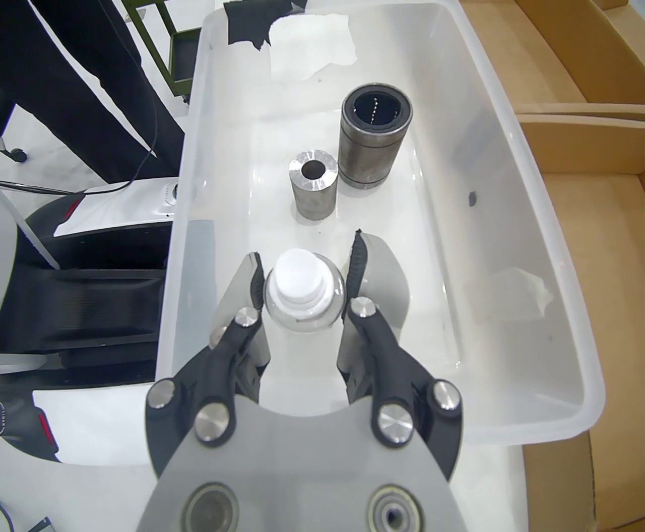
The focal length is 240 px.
Q1. Compare the depth of the large dark bearing sleeve and the white stepped cap; which is closer to the camera?
A1. the white stepped cap

Q2. distance from the large dark bearing sleeve at (x=374, y=136) to the white stepped cap at (x=302, y=288)?
A2. 12.9 cm

Q3. the large dark bearing sleeve, width
A3. 4.8 cm

